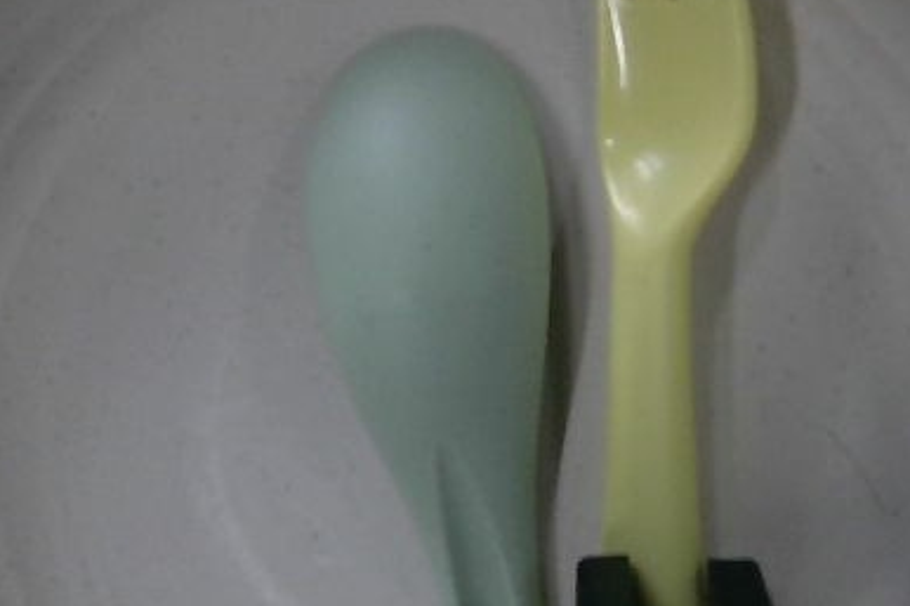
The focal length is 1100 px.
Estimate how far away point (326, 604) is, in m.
0.168
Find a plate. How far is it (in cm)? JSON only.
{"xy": [128, 569], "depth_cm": 16.9}
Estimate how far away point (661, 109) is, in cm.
15.4
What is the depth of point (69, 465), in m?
0.168
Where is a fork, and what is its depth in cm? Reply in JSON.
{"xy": [673, 3], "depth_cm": 15.2}
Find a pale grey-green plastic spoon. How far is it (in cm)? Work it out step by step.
Location: (427, 173)
Endpoints: (333, 359), (543, 359)
Size in the image = 543 - 333 = 210 px
True size ~ 3.0 cm
Depth = focal length * true size / size in the image = 1100 * 3.0 / 210 = 15.7 cm
